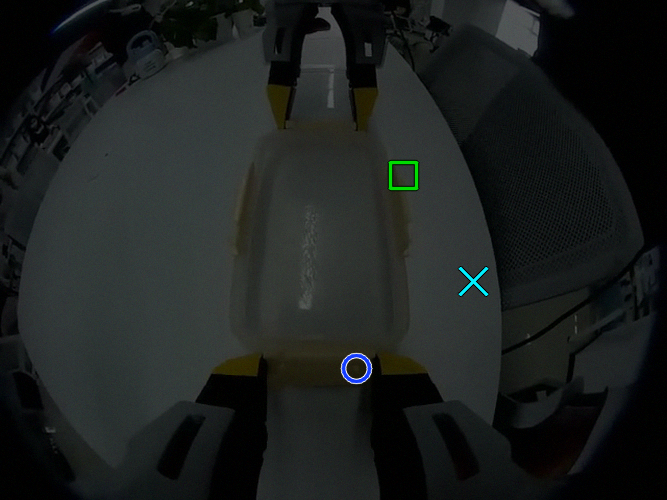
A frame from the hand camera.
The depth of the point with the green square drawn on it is 0.192 m.
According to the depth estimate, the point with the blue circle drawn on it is 0.109 m from the camera.
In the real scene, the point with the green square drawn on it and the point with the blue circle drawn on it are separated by 0.169 m, point to point.
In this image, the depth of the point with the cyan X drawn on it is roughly 0.156 m.
